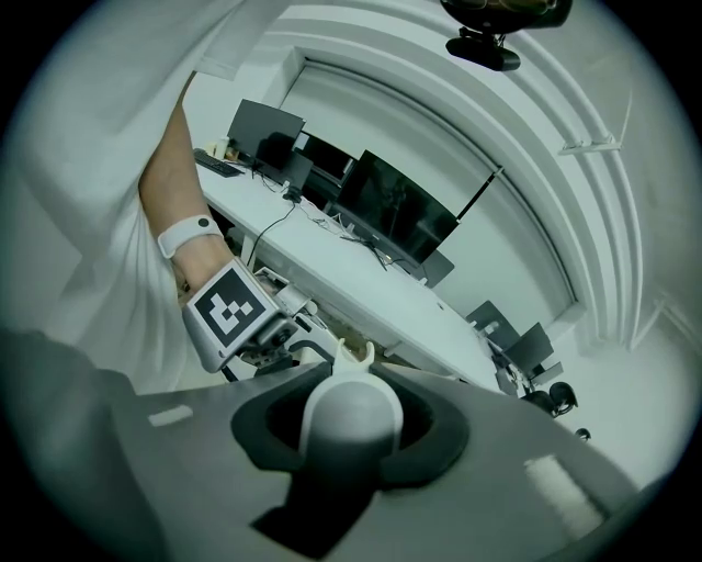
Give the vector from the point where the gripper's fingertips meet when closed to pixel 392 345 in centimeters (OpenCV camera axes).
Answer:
(40.0, 55.5, 139.1)

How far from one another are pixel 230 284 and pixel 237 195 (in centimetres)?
81.9

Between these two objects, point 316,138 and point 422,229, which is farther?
point 316,138

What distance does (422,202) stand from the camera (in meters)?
0.760

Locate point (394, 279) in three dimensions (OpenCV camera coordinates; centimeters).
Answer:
(24.6, -1.2, 92.2)

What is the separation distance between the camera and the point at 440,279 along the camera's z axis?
105.5 cm

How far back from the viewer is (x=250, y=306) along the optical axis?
0.344ft

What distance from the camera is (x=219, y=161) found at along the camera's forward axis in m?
0.745

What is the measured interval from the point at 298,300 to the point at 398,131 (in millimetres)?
1368

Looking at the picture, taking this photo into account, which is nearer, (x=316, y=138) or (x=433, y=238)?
(x=433, y=238)

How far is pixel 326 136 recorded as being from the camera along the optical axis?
1.028 meters

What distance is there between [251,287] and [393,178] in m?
0.869

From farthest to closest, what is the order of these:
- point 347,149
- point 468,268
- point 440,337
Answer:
point 468,268 → point 347,149 → point 440,337

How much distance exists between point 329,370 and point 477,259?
4.945 feet

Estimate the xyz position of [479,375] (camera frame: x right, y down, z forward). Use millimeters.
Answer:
(727, 533, 718)

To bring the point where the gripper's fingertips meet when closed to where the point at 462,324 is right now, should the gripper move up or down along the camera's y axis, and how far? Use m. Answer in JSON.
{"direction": "down", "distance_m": 0.263}

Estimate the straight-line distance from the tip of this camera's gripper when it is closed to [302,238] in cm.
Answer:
66.7

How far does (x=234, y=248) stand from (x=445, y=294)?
2007 mm

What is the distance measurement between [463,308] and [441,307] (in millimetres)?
546

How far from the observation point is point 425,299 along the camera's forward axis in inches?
38.34

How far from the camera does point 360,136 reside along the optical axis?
98.3 cm

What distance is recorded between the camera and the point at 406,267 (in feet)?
3.565

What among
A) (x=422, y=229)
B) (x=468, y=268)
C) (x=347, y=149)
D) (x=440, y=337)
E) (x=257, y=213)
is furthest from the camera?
(x=468, y=268)

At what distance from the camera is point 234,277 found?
0.105 metres

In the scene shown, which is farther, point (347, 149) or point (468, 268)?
point (468, 268)

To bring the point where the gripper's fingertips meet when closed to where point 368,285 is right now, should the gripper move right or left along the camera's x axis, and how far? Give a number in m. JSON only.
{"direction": "right", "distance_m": 0.081}

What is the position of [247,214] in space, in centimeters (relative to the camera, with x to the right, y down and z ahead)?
(-43.0, -27.8, 59.4)
